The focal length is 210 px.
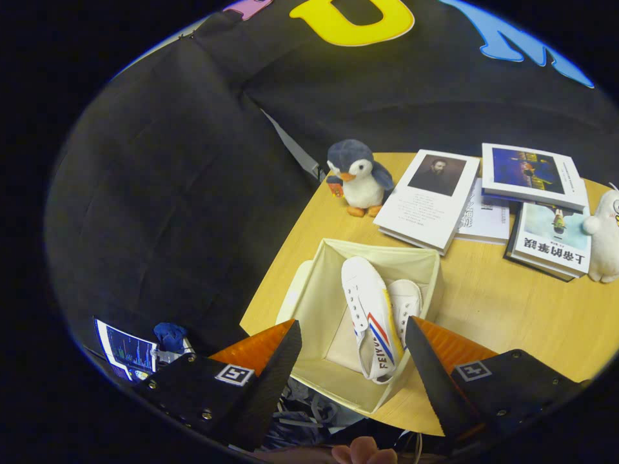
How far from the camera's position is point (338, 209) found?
0.637m

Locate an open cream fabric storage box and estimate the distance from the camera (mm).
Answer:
[320, 283], 361 mm

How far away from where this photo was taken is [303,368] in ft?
0.970

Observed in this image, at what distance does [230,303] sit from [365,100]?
3.824ft

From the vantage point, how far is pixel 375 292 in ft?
0.904

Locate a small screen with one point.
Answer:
(124,351)

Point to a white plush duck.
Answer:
(614, 235)

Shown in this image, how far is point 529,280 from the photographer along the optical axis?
8.44 inches

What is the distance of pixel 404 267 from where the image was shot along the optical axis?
305 mm

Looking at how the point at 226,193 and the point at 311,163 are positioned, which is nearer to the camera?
the point at 226,193

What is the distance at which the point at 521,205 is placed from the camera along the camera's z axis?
244mm

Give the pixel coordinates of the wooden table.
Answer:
(514, 310)

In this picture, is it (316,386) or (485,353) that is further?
(316,386)

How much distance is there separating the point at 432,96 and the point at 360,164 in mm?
339

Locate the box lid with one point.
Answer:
(294,290)

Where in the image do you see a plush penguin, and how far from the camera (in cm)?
(356, 177), 43.9 cm

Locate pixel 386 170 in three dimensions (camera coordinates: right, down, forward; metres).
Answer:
(0.176, -0.170, 0.457)

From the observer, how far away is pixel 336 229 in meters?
0.596

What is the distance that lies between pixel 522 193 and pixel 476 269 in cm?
19.6

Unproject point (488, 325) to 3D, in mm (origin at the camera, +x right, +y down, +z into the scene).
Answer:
(299, 189, 232)

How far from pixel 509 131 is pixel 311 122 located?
29.33 inches

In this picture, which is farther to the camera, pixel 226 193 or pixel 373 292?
pixel 226 193

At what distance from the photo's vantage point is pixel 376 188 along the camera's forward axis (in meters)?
0.467
